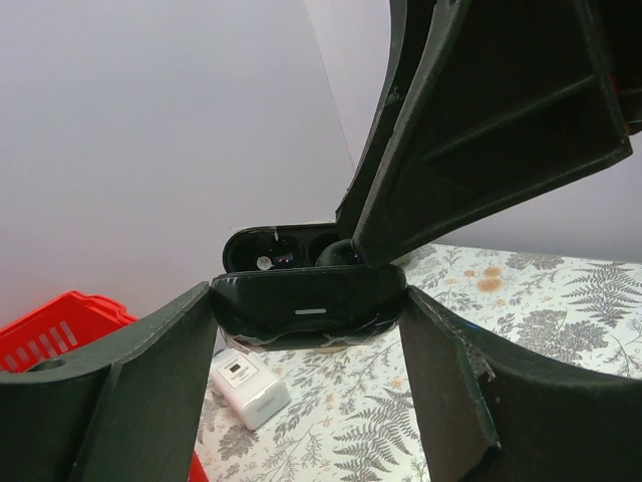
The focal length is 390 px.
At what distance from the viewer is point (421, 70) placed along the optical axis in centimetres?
11.4

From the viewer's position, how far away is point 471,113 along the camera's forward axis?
0.368ft

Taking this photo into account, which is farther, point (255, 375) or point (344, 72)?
point (344, 72)

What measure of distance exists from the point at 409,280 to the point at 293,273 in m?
0.667

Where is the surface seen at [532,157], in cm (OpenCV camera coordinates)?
(6.5, -2.6, 11.6)

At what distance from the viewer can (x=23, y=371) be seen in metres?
0.563

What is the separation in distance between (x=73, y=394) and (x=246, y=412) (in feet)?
1.725

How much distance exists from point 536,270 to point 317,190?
18.74 inches

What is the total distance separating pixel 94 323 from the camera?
0.541 m

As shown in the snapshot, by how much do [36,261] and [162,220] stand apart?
0.649 feet

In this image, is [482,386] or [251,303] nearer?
[482,386]

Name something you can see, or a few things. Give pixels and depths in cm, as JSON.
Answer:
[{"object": "black charging case", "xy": [310, 302], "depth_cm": 12.6}]

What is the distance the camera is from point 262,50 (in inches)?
30.93

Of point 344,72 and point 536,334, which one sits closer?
point 536,334

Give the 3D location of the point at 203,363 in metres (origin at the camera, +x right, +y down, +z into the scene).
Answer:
(-0.036, 0.039, 0.129)

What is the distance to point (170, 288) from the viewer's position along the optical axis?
0.720 m

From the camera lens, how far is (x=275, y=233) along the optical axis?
156mm

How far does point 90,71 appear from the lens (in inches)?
23.91
